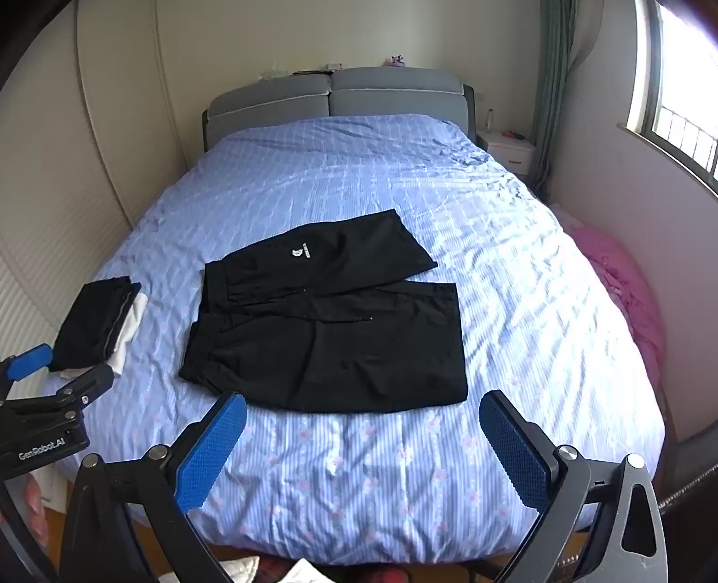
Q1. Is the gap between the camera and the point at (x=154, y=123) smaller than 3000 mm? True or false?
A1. true

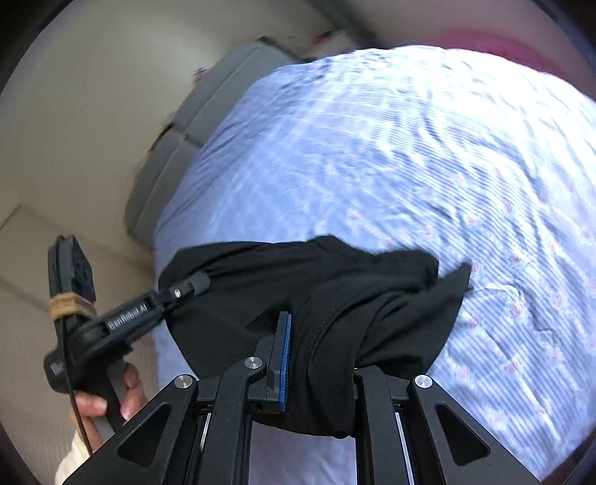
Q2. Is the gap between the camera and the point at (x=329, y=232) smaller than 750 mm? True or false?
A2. true

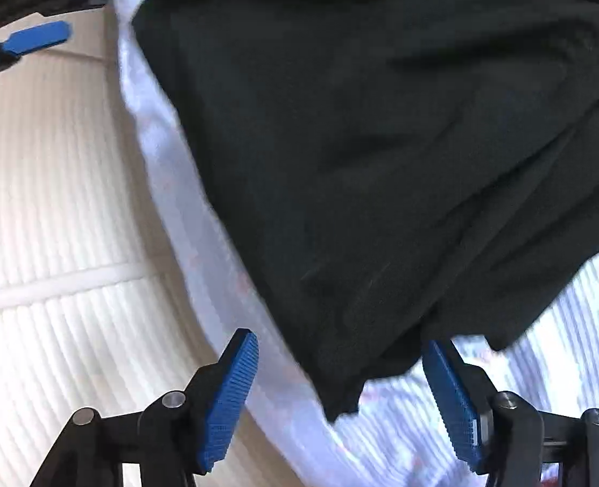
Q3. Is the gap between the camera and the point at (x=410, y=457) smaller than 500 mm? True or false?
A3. true

